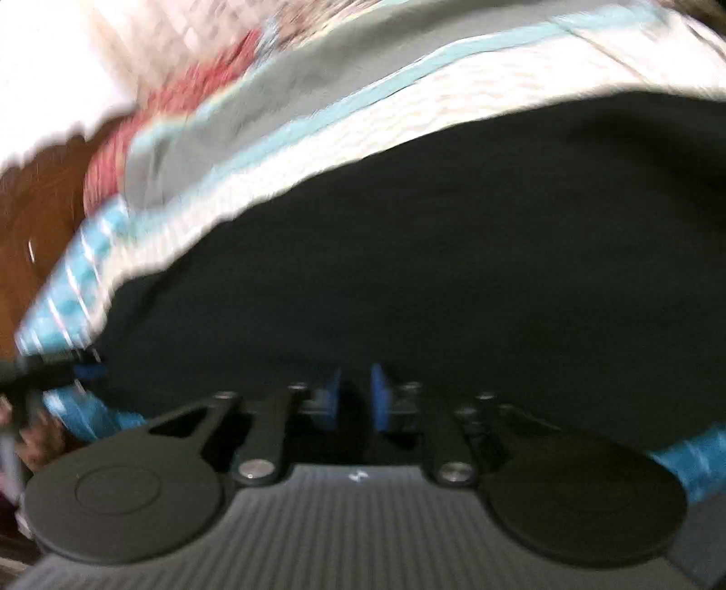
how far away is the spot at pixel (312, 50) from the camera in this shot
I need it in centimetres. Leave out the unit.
51.6
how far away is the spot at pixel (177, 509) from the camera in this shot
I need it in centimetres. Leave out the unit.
4.0
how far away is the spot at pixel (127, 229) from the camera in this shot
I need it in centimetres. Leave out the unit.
68.9
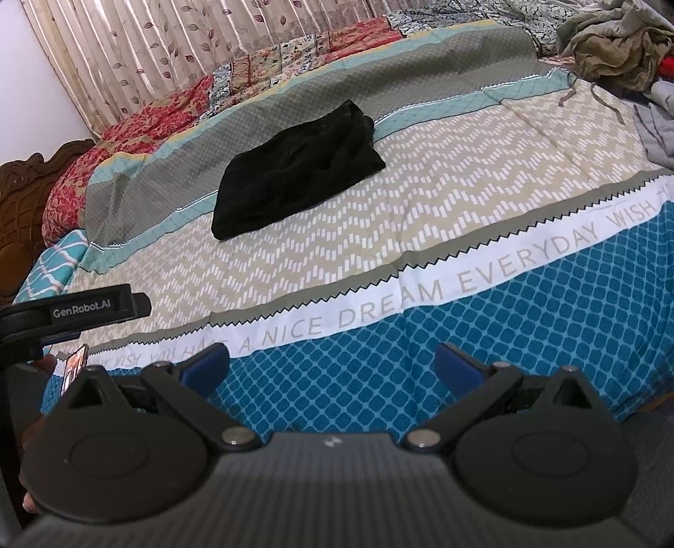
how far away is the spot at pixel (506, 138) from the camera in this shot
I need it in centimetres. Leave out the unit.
35.2
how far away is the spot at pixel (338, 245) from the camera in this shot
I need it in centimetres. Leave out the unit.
35.4
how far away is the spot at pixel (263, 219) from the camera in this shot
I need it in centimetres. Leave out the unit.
43.5
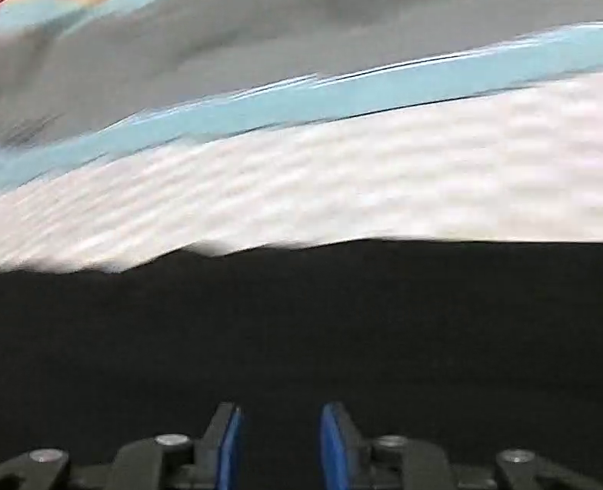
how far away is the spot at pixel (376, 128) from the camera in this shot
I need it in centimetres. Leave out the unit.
48.5
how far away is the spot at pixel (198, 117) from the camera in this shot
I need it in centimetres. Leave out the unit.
61.9
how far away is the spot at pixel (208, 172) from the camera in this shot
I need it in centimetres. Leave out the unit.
52.3
